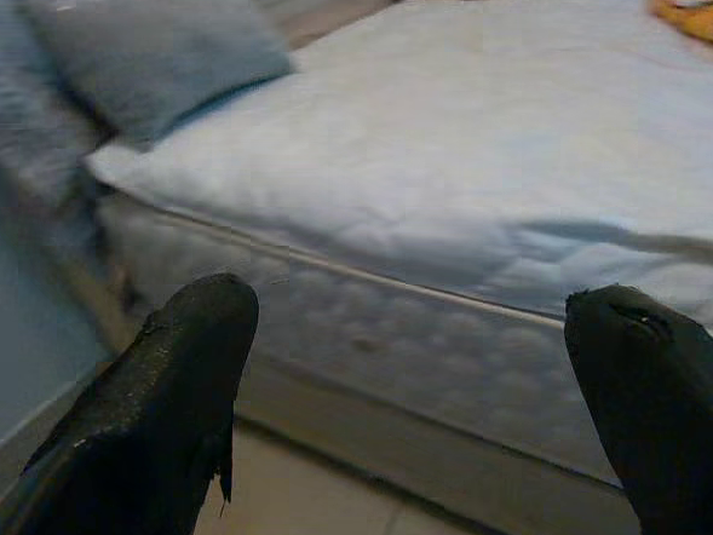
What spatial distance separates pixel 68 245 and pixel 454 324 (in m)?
0.702

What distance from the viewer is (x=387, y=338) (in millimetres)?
658

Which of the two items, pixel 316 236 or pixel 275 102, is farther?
pixel 275 102

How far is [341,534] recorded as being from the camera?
0.858m

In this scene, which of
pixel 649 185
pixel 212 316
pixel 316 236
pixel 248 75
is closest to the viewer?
pixel 212 316

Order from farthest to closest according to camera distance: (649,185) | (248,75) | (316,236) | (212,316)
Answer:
(248,75), (316,236), (649,185), (212,316)

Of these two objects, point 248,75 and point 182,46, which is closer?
point 182,46

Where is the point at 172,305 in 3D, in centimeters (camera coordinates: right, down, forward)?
(-3.1, 0.6, 8.4)

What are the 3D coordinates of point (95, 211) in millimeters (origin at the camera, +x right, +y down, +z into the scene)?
(-463, -99, 887)

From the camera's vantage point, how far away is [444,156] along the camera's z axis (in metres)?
0.651

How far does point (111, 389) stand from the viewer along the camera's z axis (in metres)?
0.063

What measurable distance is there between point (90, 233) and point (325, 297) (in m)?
0.505

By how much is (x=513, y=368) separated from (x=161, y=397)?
1.846ft

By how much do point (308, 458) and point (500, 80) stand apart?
786mm

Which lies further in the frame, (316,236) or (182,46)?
(182,46)

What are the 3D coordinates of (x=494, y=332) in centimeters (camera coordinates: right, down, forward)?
(15.8, 7.5, 56.3)

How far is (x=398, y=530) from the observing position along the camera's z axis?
0.849 m

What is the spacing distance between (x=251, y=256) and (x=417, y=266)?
25.7 cm

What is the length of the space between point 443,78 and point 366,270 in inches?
18.05

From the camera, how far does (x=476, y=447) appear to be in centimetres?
69.8

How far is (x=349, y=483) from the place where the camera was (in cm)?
92.3

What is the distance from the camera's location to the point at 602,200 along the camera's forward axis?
51.3 cm

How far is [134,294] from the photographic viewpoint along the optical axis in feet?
3.194
